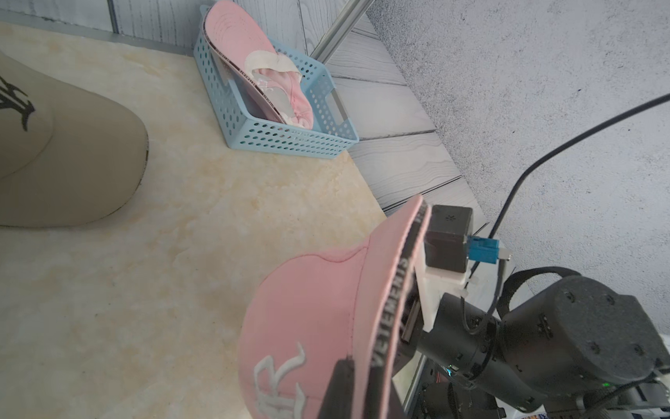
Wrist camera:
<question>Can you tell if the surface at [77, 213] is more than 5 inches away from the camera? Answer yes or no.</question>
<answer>Yes</answer>
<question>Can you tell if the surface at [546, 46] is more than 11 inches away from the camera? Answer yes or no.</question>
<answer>Yes</answer>
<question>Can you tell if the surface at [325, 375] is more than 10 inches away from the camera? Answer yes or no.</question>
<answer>No</answer>
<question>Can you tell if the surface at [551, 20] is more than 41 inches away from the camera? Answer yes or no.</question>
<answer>No</answer>
